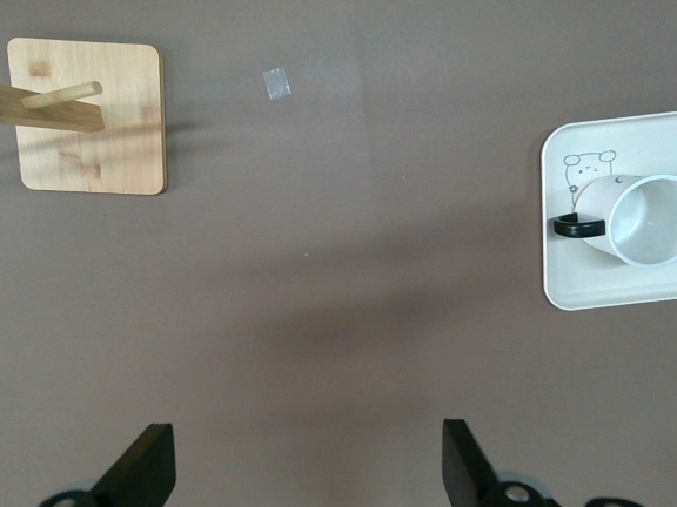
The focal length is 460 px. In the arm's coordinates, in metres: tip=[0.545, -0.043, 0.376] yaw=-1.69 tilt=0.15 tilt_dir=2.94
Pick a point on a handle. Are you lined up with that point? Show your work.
Handle: pixel (567, 225)
Spot straight below the gripper: (334, 236)
Offset right in the picture ≈ 0.244 m
Offset up in the picture ≈ 0.017 m
Picture right, in the arm's axes = (cos(yaw), sin(yaw)) = (cos(-1.69), sin(-1.69)) = (-0.119, -0.993)
Picture up, in the arm's axes = (-sin(yaw), cos(yaw)) = (0.993, -0.119)
Move = offset right · picture right + offset up · picture up = 0.244 · (-0.119, -0.993) + 0.017 · (0.993, -0.119) = (-0.012, -0.244) m
Target = tip + move = (0.545, -0.043) + (-0.012, -0.244) = (0.533, -0.287) m
Length of the move = √((-0.012)² + (-0.244)²) = 0.244 m
Lined up (within 0.02 m)? 0.244 ≥ 0.02, so no
